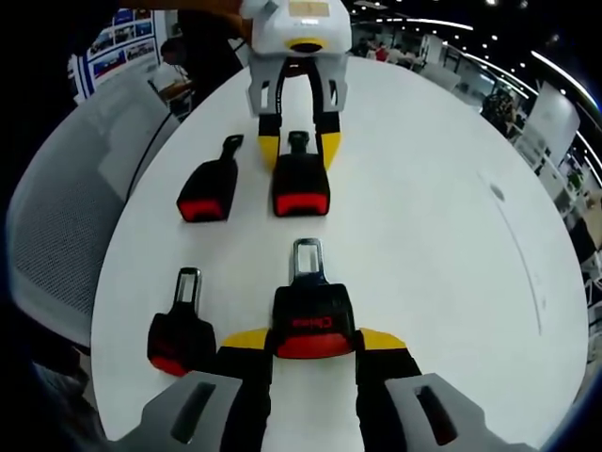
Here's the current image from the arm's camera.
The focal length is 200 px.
viewer distance to pixel (356, 232) - 7.2 inches
pixel (339, 135) depth estimate - 7.6 inches
pixel (319, 169) distance from lens - 7.2 inches
pixel (262, 165) observed depth - 9.1 inches
Distance (pixel (356, 232), pixel (339, 135)) - 4.1 inches
camera-to-pixel (351, 253) distance - 6.8 inches
measured depth of pixel (378, 206) - 7.9 inches
real distance pixel (436, 378) to pixel (378, 206) - 6.9 inches
